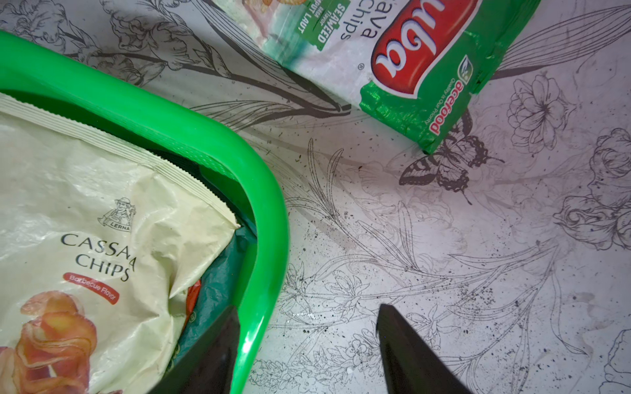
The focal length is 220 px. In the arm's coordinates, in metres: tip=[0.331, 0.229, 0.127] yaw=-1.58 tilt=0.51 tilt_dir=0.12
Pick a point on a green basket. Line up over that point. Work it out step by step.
Green basket: at (88, 97)
Where the gripper would land: (320, 255)
Offset right in the picture ~ -0.132 m
Offset up in the picture ~ 0.104 m
Picture right, in the arm's axes = (cos(yaw), sin(yaw)) = (cos(-1.58), sin(-1.58)) = (-0.009, -1.000)
Picture up, in the arm's axes = (-sin(yaw), cos(yaw)) = (1.000, -0.009)
Move = offset right * picture right + offset up * picture up = -0.132 * (-0.009, -1.000) + 0.104 * (1.000, -0.009) = (0.105, 0.131) m
Target = tip + move = (0.331, 0.229) + (0.105, 0.131) = (0.436, 0.360) m
Distance to move = sqrt(0.105**2 + 0.131**2) = 0.168 m
Lined up to begin with (within 0.02 m)? 0.168 >= 0.02, so no
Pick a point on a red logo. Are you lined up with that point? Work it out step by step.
Red logo: at (430, 23)
Where the gripper would land: (320, 255)
Offset right in the picture ~ 0.090 m
Offset up in the picture ~ 0.185 m
Picture right, in the arm's axes = (cos(yaw), sin(yaw)) = (cos(-1.58), sin(-1.58)) = (-0.009, -1.000)
Picture up, in the arm's axes = (-sin(yaw), cos(yaw)) = (1.000, -0.009)
Move = offset right * picture right + offset up * picture up = 0.090 * (-0.009, -1.000) + 0.185 * (1.000, -0.009) = (0.184, -0.092) m
Target = tip + move = (0.331, 0.229) + (0.184, -0.092) = (0.515, 0.137) m
Distance to move = sqrt(0.184**2 + (-0.092)**2) = 0.206 m
Lined up (within 0.02 m)? 0.206 >= 0.02, so no
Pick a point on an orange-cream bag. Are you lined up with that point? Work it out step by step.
Orange-cream bag: at (115, 229)
Where the gripper would land: (320, 255)
Offset right in the picture ~ -0.174 m
Offset up in the picture ~ 0.025 m
Picture right, in the arm's axes = (cos(yaw), sin(yaw)) = (cos(-1.58), sin(-1.58)) = (-0.009, -1.000)
Picture up, in the arm's axes = (-sin(yaw), cos(yaw)) = (1.000, -0.009)
Move = offset right * picture right + offset up * picture up = -0.174 * (-0.009, -1.000) + 0.025 * (1.000, -0.009) = (0.027, 0.174) m
Target = tip + move = (0.331, 0.229) + (0.027, 0.174) = (0.358, 0.403) m
Distance to move = sqrt(0.027**2 + 0.174**2) = 0.176 m
Lined up (within 0.02 m)? 0.176 >= 0.02, so no
